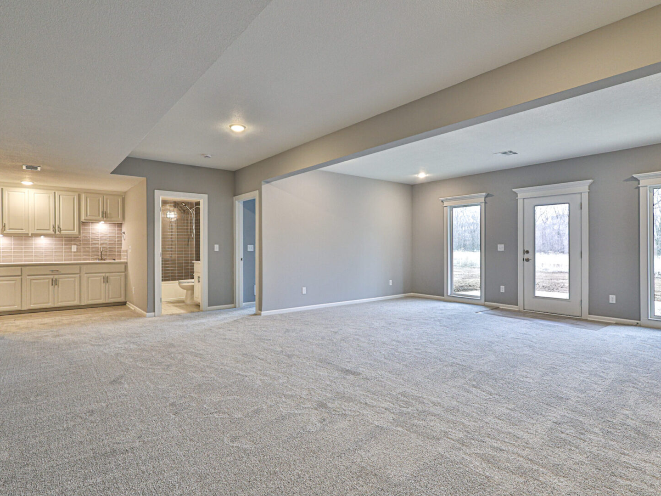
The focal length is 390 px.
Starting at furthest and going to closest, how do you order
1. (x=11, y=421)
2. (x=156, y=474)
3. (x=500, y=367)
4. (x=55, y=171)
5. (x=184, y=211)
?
1. (x=184, y=211)
2. (x=55, y=171)
3. (x=500, y=367)
4. (x=11, y=421)
5. (x=156, y=474)

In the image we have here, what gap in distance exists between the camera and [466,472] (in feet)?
6.23

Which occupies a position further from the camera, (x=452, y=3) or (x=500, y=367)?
(x=500, y=367)

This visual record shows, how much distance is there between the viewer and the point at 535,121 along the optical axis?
4286mm

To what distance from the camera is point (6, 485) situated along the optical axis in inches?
72.0

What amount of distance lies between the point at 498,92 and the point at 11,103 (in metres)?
3.77

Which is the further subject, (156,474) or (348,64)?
(348,64)

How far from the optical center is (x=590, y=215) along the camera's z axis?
5863mm

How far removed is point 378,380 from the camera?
3166mm

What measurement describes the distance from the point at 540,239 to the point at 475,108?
431 cm

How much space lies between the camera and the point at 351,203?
7.55 metres

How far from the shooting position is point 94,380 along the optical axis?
323 centimetres

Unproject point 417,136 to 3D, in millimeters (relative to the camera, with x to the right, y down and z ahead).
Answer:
(804, -1037, 3576)

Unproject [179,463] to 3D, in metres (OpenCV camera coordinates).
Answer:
(-0.77, 1.10, 1.98)

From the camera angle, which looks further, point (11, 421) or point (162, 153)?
point (162, 153)

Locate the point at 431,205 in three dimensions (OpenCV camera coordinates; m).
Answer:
(2.17, -0.90, 8.24)

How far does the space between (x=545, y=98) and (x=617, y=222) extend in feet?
13.2

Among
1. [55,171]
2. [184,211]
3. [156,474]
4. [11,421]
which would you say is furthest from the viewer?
[184,211]

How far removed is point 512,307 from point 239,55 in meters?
6.13

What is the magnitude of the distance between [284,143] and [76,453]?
13.0 feet

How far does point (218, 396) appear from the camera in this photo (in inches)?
112

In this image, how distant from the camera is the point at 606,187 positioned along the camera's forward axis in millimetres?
5679

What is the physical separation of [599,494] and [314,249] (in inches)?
219
